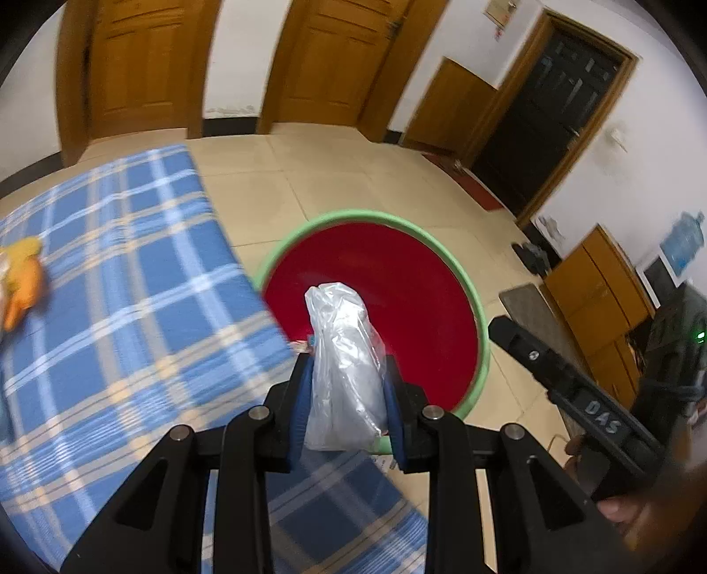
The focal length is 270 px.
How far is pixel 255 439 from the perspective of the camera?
0.07 meters

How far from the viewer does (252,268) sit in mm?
873

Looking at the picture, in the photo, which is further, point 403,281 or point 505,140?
point 505,140

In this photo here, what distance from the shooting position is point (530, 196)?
187.5cm

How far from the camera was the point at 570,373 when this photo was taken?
0.287 ft

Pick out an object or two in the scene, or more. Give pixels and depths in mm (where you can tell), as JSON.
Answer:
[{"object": "crumpled clear plastic bag", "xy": [342, 366]}, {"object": "blue plaid cloth", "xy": [132, 309], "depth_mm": 142}]

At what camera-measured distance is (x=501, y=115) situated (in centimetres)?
182.1

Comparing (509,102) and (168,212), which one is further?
(509,102)

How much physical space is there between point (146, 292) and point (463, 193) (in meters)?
2.12

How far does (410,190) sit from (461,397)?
1.55 m

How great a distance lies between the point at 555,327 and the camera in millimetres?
1271

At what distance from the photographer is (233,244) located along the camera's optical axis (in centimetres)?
90.6

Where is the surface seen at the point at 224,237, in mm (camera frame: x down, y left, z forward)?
(-45, 104, 205)

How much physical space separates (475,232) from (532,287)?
50.7 cm

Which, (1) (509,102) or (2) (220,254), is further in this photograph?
(1) (509,102)

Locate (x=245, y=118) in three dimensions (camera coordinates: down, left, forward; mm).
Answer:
(-1049, 632, 1307)

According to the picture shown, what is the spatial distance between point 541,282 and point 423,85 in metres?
1.65

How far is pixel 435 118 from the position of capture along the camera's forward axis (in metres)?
1.83
